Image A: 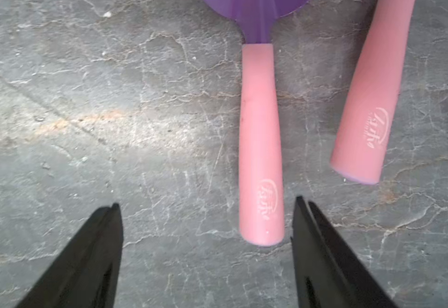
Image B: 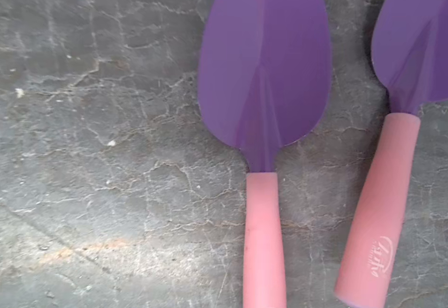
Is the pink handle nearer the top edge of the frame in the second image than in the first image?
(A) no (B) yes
A
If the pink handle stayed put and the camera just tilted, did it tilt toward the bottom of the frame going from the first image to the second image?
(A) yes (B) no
B
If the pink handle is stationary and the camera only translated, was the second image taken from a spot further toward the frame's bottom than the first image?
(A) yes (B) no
B
